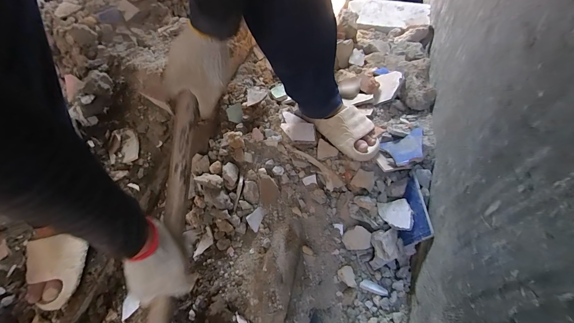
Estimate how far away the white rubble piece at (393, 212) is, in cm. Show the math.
Edge pixels: (378, 213), (412, 213)
Actual span ≈ 8.4 cm
Span in pixels = 412 − 378 = 34 px
Focal length ≈ 280 px
Depth = focal length × actual span / span in pixels = 280 × 8.4 / 34 = 69.2 cm
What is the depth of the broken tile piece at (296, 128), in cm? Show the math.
Edge pixels: (281, 123), (315, 141)
Actual span ≈ 10.7 cm
Span in pixels = √((315 − 281)² + (141 − 123)²) = 38 px
Depth = focal length × actual span / span in pixels = 280 × 10.7 / 38 = 78.8 cm
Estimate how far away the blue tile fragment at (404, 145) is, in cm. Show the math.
Edge pixels: (380, 150), (423, 131)
Actual span ≈ 12.0 cm
Span in pixels = √((423 − 380)² + (150 − 131)²) = 47 px
Depth = focal length × actual span / span in pixels = 280 × 12.0 / 47 = 71.5 cm
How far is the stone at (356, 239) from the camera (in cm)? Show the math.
Edge pixels: (341, 238), (371, 238)
Actual span ≈ 7.8 cm
Span in pixels = 371 − 341 = 30 px
Depth = focal length × actual span / span in pixels = 280 × 7.8 / 30 = 72.8 cm
